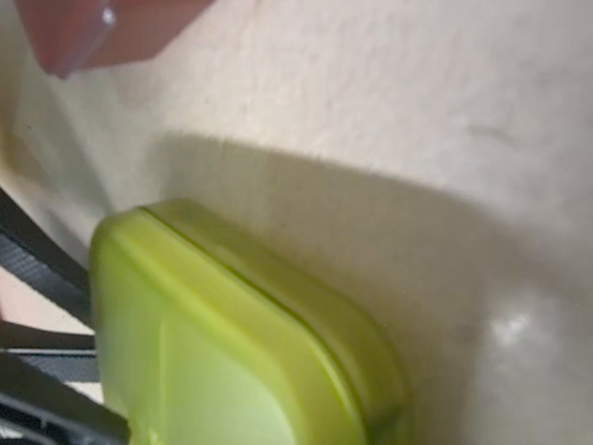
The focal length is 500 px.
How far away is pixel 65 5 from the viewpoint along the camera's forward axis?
7.0cm

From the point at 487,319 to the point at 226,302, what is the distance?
0.122 feet

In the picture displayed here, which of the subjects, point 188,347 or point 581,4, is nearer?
point 581,4

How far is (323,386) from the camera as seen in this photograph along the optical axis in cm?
6.7

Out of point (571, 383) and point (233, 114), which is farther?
point (233, 114)

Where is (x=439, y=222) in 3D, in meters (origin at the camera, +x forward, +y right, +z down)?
(0.068, 0.019, 0.000)

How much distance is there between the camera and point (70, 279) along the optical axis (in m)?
0.12

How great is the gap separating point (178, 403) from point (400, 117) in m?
0.06

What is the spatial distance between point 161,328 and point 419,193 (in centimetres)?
4.7

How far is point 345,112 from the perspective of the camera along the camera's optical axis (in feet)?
0.23

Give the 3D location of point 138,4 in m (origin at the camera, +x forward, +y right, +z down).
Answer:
(0.067, -0.021, -0.026)

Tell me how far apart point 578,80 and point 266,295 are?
47mm

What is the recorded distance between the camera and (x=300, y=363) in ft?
0.22

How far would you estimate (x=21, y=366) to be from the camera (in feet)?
0.30

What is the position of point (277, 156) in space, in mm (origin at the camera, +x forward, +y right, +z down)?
(82, -3, -10)

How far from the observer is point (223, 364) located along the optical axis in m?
0.07

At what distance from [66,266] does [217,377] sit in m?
0.07

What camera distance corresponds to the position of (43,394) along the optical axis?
9.3cm

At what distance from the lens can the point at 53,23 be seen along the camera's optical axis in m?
0.07

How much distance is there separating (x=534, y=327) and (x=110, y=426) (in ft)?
0.27

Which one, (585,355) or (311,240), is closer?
(585,355)
